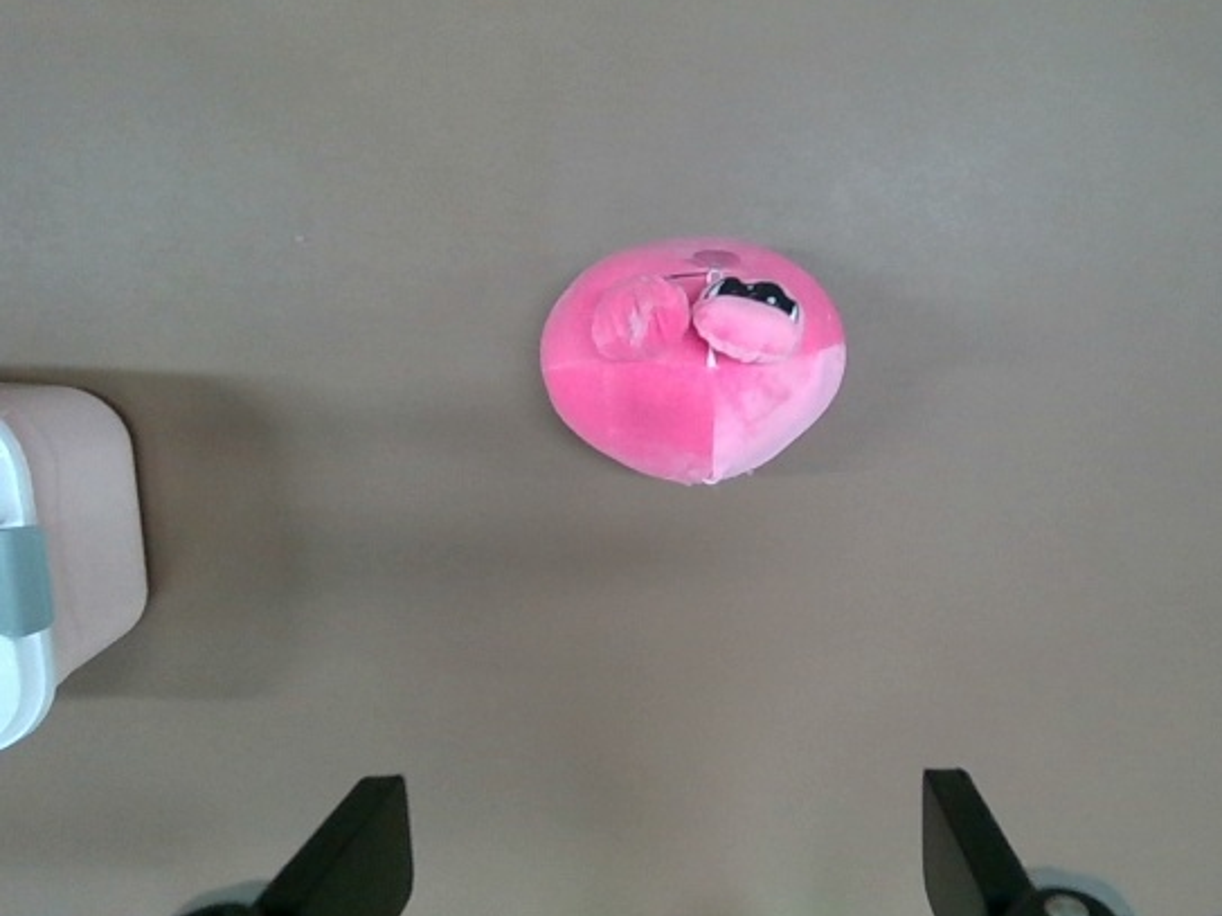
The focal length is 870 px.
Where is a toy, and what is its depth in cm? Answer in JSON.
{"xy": [692, 354], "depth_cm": 45.8}
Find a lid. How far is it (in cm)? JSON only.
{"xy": [28, 608], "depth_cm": 50.3}
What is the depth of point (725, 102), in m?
0.58
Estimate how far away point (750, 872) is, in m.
0.70
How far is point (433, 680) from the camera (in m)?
0.67
